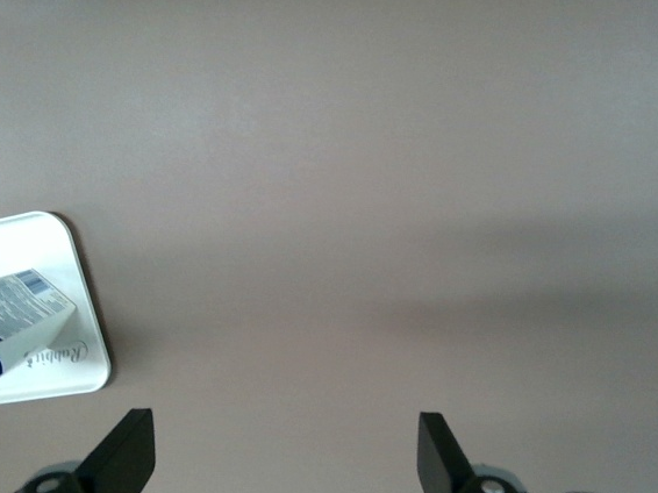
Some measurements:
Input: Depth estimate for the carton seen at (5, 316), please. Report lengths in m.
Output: Close to 0.45 m.
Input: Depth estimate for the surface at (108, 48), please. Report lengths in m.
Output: Close to 0.46 m.
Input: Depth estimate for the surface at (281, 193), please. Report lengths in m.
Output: Close to 0.47 m.
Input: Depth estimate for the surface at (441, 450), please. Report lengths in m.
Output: Close to 0.12 m.
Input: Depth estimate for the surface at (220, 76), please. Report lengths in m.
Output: Close to 0.45 m.
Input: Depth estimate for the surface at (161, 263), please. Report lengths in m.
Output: Close to 0.50 m.
